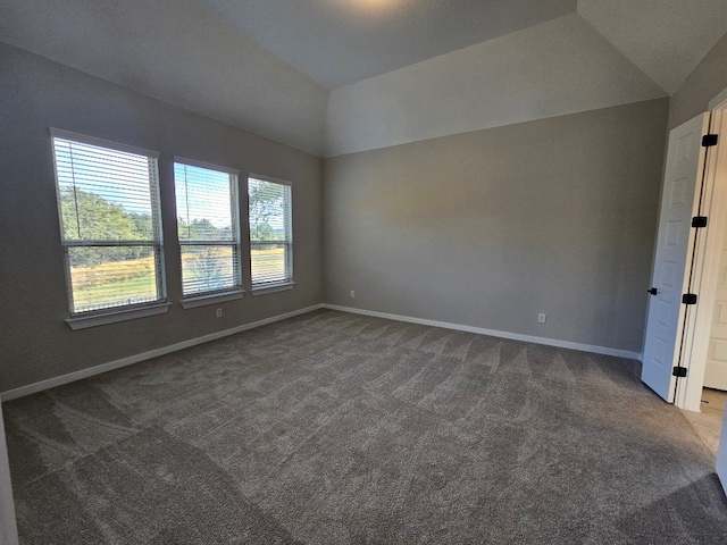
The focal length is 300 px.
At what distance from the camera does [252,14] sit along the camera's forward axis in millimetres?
2793

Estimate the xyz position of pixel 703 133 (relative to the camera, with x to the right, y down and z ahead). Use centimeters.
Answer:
(265, -108, 236)

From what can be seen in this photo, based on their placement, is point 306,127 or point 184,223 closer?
point 184,223

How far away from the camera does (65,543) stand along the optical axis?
4.58 feet

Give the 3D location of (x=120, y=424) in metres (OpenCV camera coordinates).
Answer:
(-1.82, 1.14, 2.26)

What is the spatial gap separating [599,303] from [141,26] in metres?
5.52

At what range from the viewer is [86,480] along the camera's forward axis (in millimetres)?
1747

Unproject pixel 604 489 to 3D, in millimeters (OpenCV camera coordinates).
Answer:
(1372, 1236, 1719)

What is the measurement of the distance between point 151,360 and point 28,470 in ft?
5.39

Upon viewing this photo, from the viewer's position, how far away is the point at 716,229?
2.36 metres

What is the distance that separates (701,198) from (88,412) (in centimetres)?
517

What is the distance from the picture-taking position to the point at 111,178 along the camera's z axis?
3.03m

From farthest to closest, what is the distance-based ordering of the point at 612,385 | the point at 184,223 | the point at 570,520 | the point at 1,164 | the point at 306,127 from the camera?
the point at 306,127
the point at 184,223
the point at 612,385
the point at 1,164
the point at 570,520

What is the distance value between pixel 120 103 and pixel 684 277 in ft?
17.7

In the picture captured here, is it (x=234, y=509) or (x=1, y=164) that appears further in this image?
(x=1, y=164)

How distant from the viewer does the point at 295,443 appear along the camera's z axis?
2072mm

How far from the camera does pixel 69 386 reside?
280 cm

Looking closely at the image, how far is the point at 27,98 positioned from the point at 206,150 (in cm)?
151

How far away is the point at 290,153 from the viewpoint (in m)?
4.97

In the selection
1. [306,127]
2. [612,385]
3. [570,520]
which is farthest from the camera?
[306,127]

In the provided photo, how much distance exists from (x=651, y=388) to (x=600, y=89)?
10.3ft

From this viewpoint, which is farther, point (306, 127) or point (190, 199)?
point (306, 127)

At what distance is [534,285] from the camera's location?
13.1 feet
